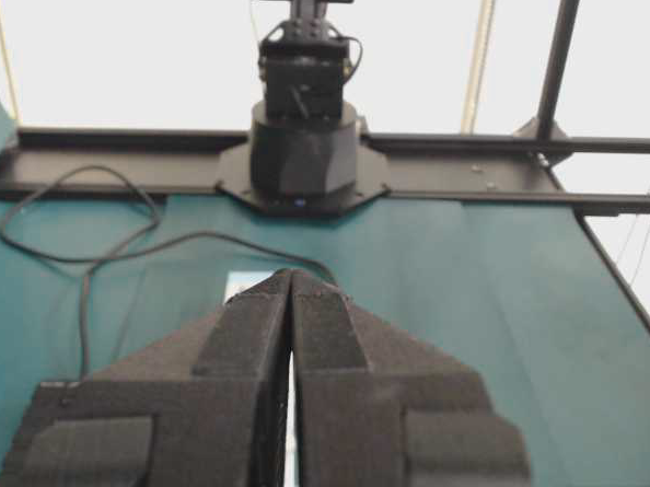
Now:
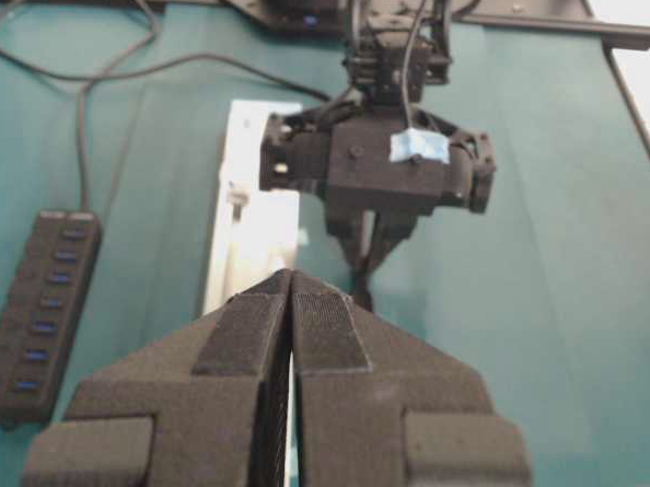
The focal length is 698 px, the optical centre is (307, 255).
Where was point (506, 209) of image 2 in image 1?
[499, 363]
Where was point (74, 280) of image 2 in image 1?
hidden
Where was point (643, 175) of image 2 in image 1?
[630, 325]
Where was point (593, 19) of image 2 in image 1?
[562, 191]
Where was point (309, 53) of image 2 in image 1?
[300, 231]
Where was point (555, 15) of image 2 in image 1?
[526, 190]
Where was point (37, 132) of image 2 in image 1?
[42, 311]
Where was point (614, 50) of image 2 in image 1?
[587, 217]
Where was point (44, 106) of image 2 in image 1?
[49, 287]
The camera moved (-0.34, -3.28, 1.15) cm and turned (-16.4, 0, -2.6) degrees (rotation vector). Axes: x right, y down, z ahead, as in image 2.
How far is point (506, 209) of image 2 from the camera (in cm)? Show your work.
Same point in image 1: (499, 363)
Lens distortion: small
Without the rotation = (499, 363) rotated by (16.4, 0, 2.6) degrees = (498, 170)
Parallax in y = 170 - 209 = -39 px
Pixels from centre = 170 - 255 = -85 px
Depth = (focal length × move down - pixels from centre × move ahead) / parallax = (698 × (-3.28) - (-85) × 1.15) / (-39) = (-2289.44 - (-97.75)) / (-39) = -2191.69 / (-39) = 56.2 cm
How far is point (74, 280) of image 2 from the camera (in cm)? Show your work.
Same point in image 1: hidden, so can't triangulate
Estimated depth ≈ 47.5 cm
